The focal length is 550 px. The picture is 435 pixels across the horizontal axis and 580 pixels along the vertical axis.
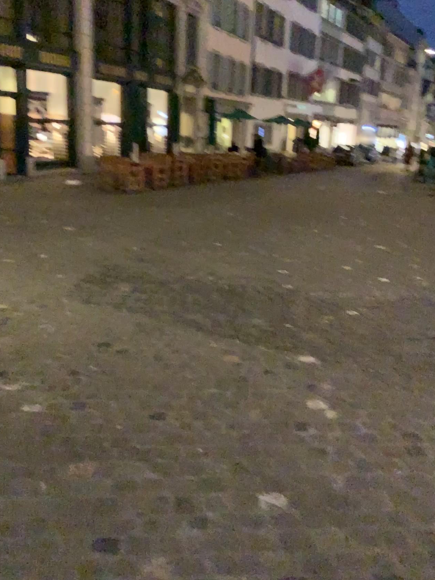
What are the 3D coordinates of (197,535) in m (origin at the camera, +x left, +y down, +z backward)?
(0.07, 0.81, -1.85)

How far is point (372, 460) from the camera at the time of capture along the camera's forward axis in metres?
2.27

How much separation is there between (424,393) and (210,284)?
7.32 ft

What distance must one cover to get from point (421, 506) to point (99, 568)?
1136 millimetres

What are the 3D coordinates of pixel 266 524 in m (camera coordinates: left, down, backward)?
(-0.17, 0.80, -1.90)

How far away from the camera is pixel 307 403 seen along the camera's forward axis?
2725 mm

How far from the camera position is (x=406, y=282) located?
4.77m

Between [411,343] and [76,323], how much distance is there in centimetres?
222

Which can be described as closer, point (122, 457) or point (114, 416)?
point (122, 457)

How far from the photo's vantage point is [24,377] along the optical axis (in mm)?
2962

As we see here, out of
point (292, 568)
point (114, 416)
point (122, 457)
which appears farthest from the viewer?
point (114, 416)

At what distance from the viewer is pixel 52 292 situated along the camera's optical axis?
4468mm

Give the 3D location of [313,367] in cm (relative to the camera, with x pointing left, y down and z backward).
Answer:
(-54, 44, -314)

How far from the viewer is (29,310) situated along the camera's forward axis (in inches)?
159

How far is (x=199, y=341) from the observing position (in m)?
3.49

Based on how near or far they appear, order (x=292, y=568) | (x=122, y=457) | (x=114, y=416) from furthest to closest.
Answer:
(x=114, y=416)
(x=122, y=457)
(x=292, y=568)

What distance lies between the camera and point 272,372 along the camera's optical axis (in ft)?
10.1

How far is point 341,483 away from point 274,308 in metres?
2.10

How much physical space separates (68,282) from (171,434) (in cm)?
267

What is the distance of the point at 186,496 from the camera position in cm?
203

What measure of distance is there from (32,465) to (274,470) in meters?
0.96

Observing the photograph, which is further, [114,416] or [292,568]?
[114,416]
